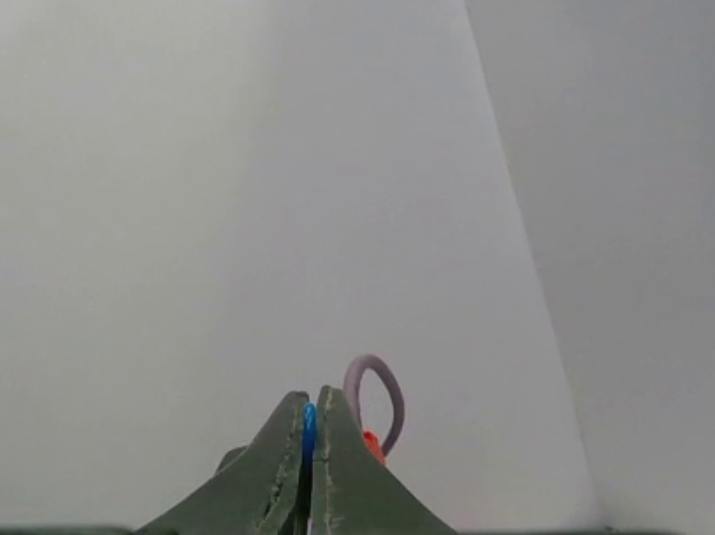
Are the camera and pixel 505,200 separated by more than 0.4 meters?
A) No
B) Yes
B
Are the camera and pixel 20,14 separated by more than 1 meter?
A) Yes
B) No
B
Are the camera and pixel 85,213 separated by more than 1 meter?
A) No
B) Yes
A
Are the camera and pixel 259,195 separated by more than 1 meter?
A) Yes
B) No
B
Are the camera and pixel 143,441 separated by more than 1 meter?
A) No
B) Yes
A
